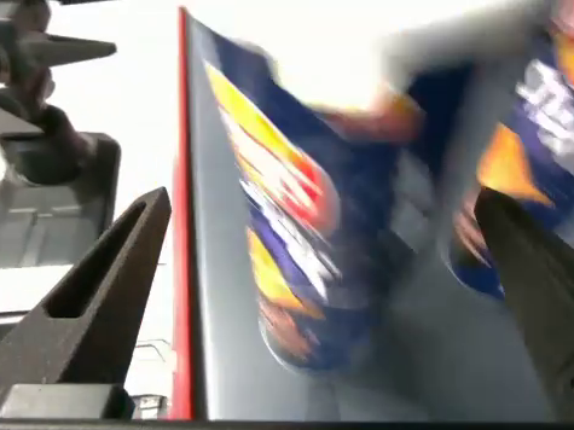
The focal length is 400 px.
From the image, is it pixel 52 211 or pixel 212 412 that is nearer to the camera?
pixel 212 412

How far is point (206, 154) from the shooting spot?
325mm

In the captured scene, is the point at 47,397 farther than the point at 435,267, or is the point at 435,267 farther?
the point at 435,267

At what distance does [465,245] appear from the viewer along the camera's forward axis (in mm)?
237

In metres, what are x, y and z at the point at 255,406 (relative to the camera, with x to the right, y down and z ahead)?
(-0.017, 0.106, 0.219)

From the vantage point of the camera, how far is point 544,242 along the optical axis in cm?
9.6

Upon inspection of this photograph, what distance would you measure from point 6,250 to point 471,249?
48.3 centimetres

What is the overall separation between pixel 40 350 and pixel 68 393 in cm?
1.4

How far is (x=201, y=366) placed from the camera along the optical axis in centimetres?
23.3

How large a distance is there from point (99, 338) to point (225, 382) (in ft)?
0.534

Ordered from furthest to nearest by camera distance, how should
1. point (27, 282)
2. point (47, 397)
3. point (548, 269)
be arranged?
point (27, 282), point (548, 269), point (47, 397)

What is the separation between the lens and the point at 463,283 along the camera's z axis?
0.253 meters

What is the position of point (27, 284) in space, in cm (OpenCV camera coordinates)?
(-28.2, 7.5, 43.1)

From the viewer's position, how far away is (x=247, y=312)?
0.250 meters

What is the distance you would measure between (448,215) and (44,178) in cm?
46.5

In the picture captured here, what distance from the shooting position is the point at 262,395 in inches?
8.74

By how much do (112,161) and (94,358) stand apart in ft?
1.665

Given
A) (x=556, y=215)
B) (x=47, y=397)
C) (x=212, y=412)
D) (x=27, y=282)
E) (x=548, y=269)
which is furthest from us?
(x=27, y=282)

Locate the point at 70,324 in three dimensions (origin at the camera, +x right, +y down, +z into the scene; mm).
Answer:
(-42, 21, 77)

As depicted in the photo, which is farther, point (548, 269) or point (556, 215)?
point (556, 215)

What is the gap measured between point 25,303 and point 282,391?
33.5 cm

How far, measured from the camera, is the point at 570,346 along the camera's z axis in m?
0.080

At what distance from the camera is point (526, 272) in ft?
0.316
